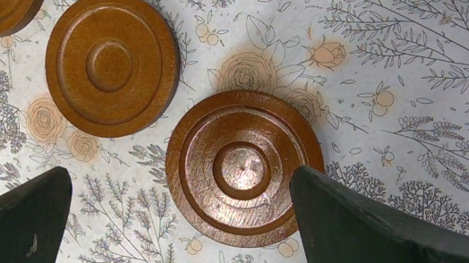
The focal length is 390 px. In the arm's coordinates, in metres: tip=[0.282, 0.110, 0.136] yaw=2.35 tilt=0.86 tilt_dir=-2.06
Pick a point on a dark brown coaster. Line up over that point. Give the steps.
Dark brown coaster: pixel (243, 140)
Going straight down, the gripper lands at: (242, 142)
Offset right in the picture: about 0.001 m
Offset up in the picture: about 0.001 m
Picture right, in the arm's axes = (cos(yaw), sin(yaw)) = (cos(2.35), sin(2.35)) = (-0.703, 0.711)
Picture up, in the arm's axes = (-sin(yaw), cos(yaw)) = (-0.711, -0.703)
Move = offset right * picture right + offset up * picture up = 0.001 * (-0.703, 0.711) + 0.001 * (-0.711, -0.703) = (-0.001, 0.000) m
Target = tip + move = (0.282, 0.110) + (-0.001, 0.000) = (0.281, 0.110) m
Length of the move = sqrt((-0.001)^2 + 0.000^2) = 0.001 m
Already lined up (within 0.02 m)? 0.001 < 0.02, so yes
